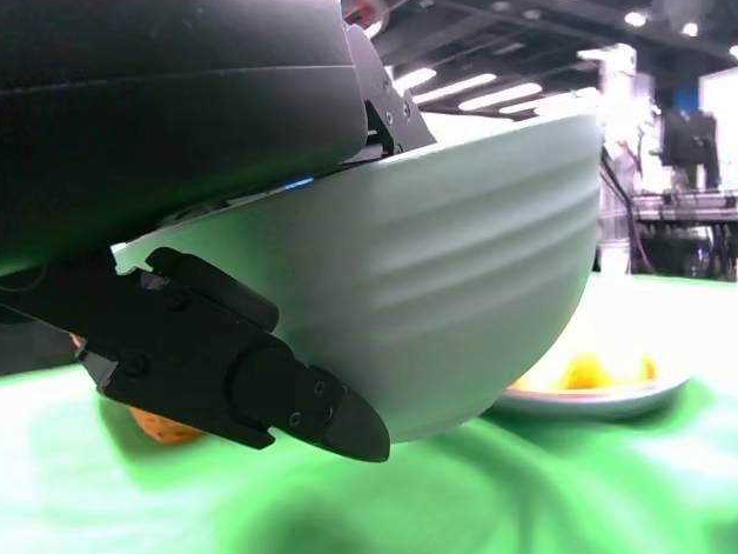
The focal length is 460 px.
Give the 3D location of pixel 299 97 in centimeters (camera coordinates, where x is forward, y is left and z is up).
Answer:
(8.5, 1.3, 3.3)

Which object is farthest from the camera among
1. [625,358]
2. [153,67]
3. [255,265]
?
[625,358]

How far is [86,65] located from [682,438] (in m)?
0.326

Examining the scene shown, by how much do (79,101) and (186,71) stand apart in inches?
0.63

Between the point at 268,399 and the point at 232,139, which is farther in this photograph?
the point at 268,399

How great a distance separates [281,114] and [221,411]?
0.231 feet

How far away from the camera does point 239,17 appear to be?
7.8 centimetres

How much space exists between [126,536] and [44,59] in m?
0.251

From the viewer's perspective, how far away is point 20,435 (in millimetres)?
363

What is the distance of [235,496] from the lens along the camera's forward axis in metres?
0.260

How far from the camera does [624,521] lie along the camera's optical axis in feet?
0.679

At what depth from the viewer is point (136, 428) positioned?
0.354 m

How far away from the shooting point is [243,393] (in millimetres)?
113

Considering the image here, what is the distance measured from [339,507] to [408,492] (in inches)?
1.48

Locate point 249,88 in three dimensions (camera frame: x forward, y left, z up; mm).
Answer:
(78, 20, 32)

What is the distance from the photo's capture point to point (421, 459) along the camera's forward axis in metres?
0.276

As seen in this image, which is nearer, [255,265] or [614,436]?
[255,265]

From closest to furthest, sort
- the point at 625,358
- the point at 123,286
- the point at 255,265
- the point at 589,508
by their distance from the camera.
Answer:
1. the point at 123,286
2. the point at 255,265
3. the point at 589,508
4. the point at 625,358

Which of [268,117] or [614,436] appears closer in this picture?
[268,117]

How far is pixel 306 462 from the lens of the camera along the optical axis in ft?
0.937

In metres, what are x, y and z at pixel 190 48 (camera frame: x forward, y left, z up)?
(0.072, 0.028, 0.036)

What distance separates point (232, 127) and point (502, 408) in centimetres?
28.8

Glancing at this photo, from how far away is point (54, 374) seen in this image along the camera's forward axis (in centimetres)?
49.9
